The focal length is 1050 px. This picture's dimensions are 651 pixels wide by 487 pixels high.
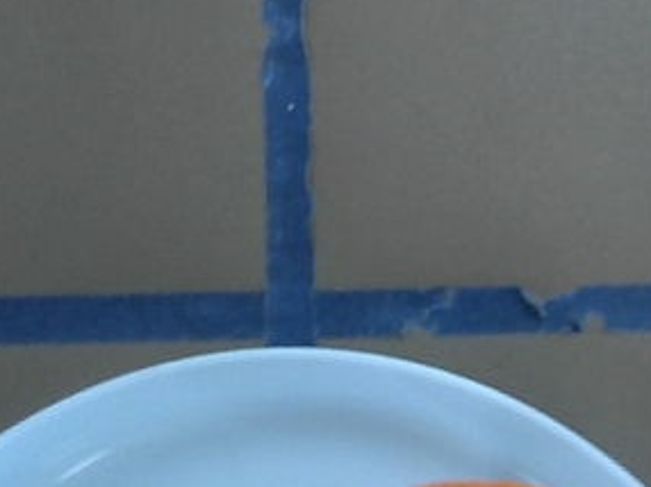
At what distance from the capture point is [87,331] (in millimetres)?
216

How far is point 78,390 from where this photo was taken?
0.214m

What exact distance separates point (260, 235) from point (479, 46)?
0.061 m

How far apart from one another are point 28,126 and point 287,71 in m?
0.055

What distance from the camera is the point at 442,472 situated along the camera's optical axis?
0.654 ft

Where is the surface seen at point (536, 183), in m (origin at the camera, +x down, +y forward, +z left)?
(-0.013, 0.217, -0.044)

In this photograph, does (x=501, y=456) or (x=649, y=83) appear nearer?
(x=501, y=456)

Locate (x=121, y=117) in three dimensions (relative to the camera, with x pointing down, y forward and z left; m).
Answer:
(-0.027, 0.222, 0.042)

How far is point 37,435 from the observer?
195 mm

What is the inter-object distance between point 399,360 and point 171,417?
0.152 ft

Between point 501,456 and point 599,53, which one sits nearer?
point 501,456

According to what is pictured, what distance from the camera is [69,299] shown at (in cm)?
21.7

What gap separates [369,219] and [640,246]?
0.056 m

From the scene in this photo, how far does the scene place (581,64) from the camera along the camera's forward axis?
0.220 meters

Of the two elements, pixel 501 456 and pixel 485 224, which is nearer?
pixel 501 456

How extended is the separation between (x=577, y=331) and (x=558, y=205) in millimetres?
26

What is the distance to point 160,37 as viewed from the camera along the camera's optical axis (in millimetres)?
224

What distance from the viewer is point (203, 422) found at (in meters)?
0.198

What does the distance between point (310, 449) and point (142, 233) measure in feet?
0.185

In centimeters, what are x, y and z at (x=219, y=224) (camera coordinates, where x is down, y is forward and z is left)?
(-0.4, 21.8, 2.2)

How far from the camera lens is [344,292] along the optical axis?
21.5 centimetres
